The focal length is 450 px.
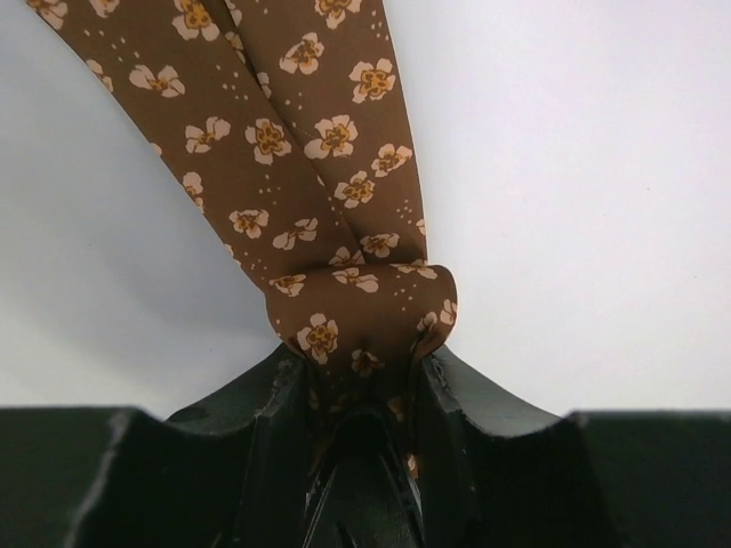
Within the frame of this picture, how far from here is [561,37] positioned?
11.1cm

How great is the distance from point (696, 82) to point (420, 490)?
13.3 centimetres

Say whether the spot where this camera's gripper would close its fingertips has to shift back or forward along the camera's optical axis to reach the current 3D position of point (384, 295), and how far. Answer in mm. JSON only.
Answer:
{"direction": "back", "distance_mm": 35}

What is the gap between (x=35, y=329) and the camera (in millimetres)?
145

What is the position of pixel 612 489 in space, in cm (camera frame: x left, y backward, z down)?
(-1.7, -3.1, 1.5)

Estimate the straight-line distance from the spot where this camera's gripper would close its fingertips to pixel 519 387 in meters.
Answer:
0.074

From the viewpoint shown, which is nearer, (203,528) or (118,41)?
(203,528)

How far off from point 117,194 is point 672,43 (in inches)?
6.09

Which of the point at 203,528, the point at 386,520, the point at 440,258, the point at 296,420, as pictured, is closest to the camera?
the point at 203,528

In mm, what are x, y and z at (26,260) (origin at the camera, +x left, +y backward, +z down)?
(103, -132, -5)

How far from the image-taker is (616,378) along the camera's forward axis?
0.182 metres

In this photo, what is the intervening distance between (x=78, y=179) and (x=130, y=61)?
3.8cm

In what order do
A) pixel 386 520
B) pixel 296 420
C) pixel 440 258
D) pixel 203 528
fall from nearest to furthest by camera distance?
pixel 203 528 < pixel 296 420 < pixel 386 520 < pixel 440 258

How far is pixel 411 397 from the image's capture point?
0.121m

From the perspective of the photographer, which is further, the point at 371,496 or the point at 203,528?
the point at 371,496

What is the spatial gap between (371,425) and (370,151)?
0.238 ft

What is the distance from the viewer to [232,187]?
118 millimetres

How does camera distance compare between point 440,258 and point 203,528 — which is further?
point 440,258

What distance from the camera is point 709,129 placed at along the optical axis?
12.8cm

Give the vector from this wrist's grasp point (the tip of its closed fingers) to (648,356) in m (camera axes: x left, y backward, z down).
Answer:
(-0.113, -0.027, 0.014)

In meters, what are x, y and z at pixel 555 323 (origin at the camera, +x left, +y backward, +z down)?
(-0.068, -0.163, 0.017)

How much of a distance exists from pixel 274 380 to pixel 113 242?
7.5cm

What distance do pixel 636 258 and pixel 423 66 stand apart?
98 mm

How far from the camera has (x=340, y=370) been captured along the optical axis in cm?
11.6

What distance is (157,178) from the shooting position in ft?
0.401

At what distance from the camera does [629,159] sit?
13.1cm

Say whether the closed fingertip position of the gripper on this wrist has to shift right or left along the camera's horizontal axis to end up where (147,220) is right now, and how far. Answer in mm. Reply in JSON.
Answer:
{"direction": "left", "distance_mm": 63}
